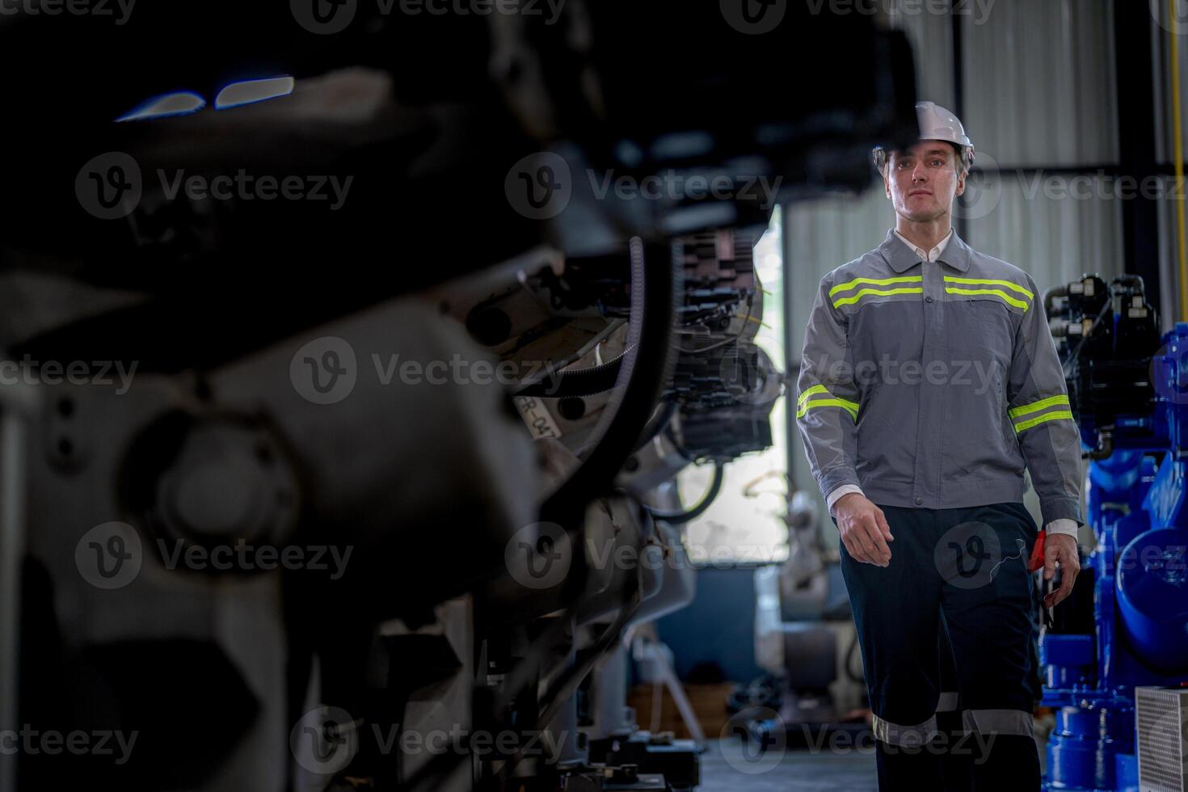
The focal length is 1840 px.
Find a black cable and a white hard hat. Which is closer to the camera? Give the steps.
Black cable: pixel (634, 387), depth ≈ 300.1 cm
White hard hat: pixel (935, 131), depth ≈ 420.3 cm
Depths: 300.1 < 420.3
Answer: black cable
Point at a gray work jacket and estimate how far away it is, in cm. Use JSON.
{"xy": [937, 384], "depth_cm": 410.1}
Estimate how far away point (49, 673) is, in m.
2.612
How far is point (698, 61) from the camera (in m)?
2.388
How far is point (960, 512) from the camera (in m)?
4.016
